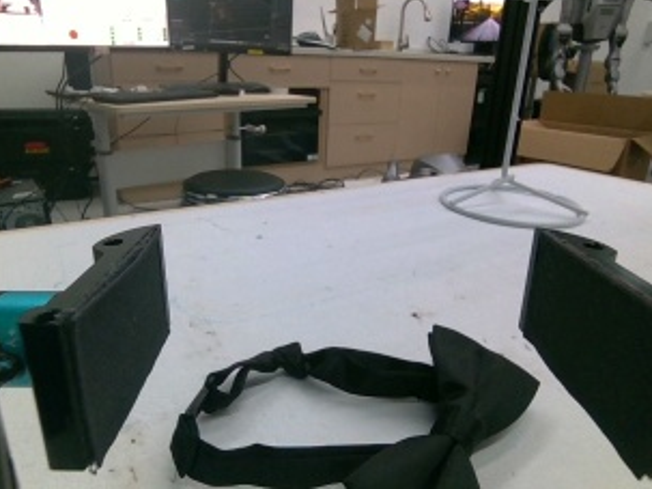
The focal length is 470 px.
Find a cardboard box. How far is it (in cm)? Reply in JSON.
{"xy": [592, 132], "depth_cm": 194.5}
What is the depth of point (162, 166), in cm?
189.6
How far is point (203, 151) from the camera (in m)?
1.991
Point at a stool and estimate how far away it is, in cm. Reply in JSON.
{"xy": [214, 186], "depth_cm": 134.3}
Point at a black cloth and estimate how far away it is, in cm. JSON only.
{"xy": [480, 388], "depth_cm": 17.8}
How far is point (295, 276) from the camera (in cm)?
31.1
